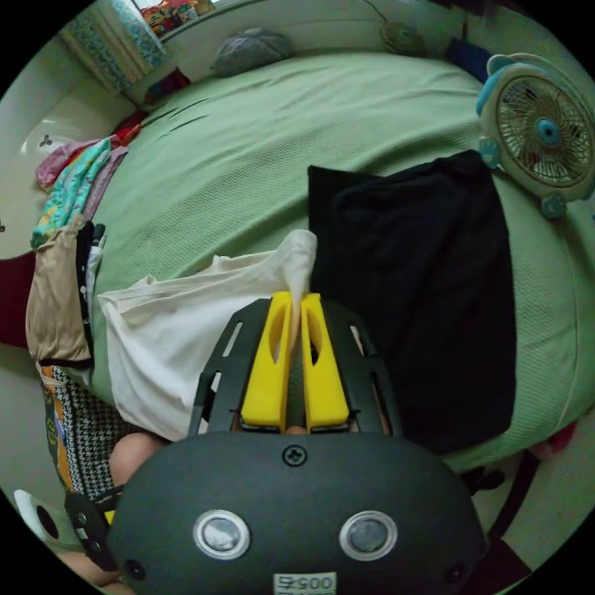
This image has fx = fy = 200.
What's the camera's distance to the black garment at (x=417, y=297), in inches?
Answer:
~8.5 inches
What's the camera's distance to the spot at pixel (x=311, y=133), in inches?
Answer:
~13.4 inches
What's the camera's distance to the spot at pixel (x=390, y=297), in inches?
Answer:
~8.9 inches
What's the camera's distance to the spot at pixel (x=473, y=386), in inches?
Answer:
~7.0 inches
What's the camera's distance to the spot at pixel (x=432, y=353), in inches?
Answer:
~7.8 inches
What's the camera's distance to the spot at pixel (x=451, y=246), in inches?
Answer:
~8.4 inches
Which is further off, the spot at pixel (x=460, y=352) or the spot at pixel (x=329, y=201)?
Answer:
the spot at pixel (x=329, y=201)
